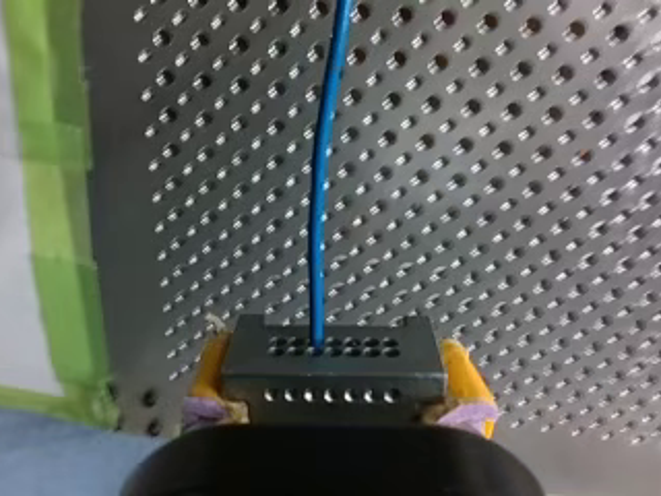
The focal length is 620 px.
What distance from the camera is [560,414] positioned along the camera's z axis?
1.353 ft

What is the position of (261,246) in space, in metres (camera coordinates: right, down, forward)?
(-0.042, -0.001, 0.376)

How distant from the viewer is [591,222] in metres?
0.341

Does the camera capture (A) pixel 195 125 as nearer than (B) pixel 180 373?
Yes

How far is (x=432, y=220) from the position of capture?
35.3 cm

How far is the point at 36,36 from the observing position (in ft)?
1.078

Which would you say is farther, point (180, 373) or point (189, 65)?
point (180, 373)

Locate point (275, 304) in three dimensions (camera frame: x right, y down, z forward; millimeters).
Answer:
(-35, 37, 400)

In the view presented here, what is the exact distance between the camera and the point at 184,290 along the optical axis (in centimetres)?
40.0

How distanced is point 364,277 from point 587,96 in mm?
156

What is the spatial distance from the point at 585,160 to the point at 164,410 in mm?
333

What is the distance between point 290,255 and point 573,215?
0.162m

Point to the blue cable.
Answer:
[323,156]

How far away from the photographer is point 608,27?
292 millimetres

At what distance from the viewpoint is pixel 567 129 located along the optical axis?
318 mm

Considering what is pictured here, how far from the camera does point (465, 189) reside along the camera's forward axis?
0.341 metres

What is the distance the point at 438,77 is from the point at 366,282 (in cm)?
12.9

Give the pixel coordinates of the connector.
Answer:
(331, 352)

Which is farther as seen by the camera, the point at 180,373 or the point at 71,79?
the point at 180,373
